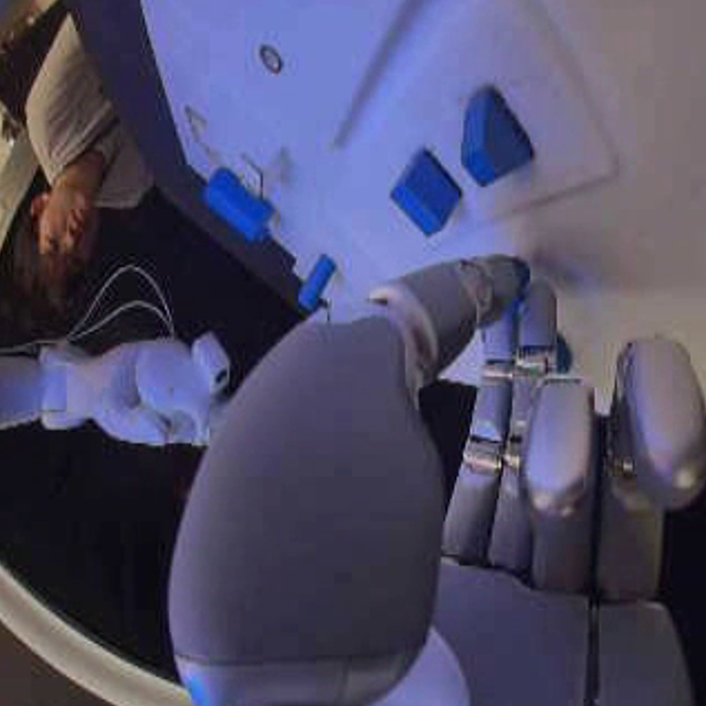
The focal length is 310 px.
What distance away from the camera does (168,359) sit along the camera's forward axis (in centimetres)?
35.1

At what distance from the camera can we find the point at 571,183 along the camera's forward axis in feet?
0.225

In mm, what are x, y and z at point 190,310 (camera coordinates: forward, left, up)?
(572, 328, 71)

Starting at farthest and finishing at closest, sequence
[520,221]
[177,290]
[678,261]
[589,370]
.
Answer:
[177,290], [589,370], [520,221], [678,261]

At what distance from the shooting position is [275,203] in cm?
25.2

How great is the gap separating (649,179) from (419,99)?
0.245 feet

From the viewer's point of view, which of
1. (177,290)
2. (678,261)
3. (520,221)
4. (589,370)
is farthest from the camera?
(177,290)

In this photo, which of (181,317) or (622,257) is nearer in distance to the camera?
(622,257)

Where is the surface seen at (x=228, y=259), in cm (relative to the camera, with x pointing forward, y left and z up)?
(60.2, 26.1, 15.4)

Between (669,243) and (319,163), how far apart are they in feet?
0.546

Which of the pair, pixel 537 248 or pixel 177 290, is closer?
pixel 537 248

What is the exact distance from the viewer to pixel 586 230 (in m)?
0.082

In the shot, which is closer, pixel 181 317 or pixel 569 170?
pixel 569 170

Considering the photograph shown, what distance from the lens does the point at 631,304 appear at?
8.7cm

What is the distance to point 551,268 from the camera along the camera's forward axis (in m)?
0.107

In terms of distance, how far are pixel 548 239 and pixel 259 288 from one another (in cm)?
59.6

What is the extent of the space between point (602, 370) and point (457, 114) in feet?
0.451

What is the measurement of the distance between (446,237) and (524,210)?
46 mm

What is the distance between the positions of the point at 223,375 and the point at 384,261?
0.265 meters

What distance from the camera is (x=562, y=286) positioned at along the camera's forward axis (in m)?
0.110

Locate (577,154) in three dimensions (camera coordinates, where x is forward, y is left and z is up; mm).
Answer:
(61, -59, 47)

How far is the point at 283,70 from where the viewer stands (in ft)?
0.361

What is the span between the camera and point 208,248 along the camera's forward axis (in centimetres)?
58.3
